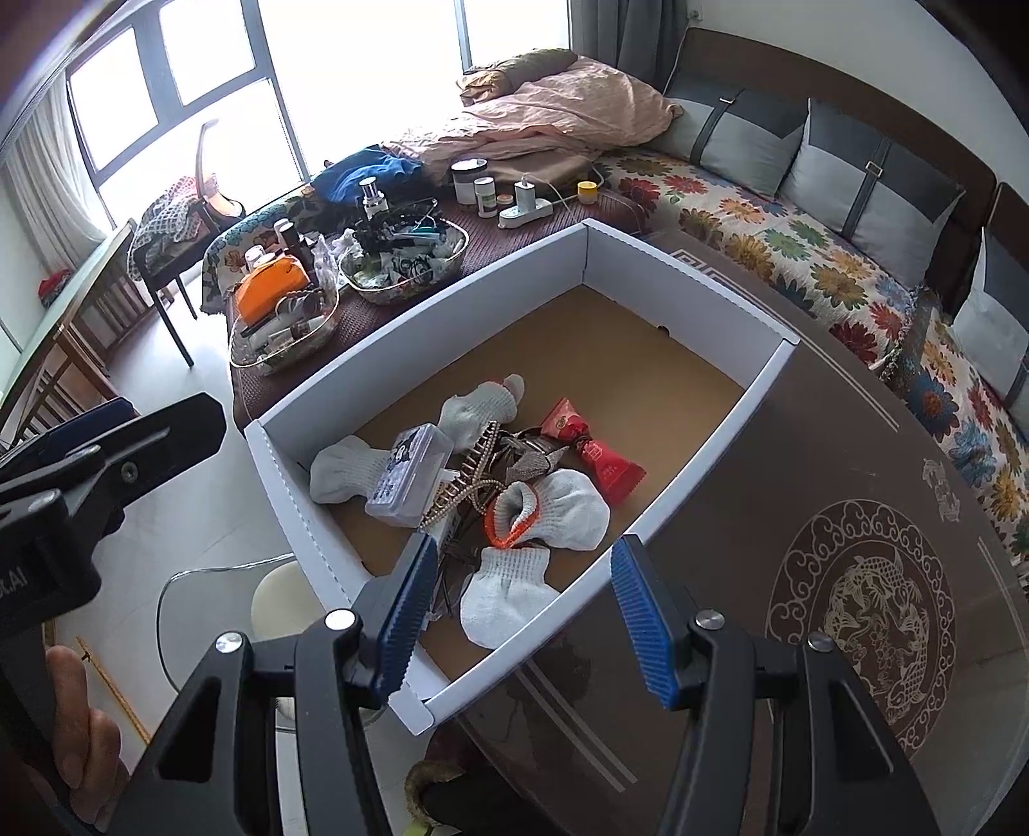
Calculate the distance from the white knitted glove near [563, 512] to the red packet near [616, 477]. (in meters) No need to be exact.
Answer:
I'd say 0.06 meters.
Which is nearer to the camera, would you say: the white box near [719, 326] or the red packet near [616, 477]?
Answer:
the red packet
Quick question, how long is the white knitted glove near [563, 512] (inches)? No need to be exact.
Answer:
It's about 4 inches long.
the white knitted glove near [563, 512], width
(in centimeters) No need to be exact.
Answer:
The white knitted glove near [563, 512]: about 6 centimeters.
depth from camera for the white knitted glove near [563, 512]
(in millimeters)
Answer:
I'd estimate 325 millimeters.
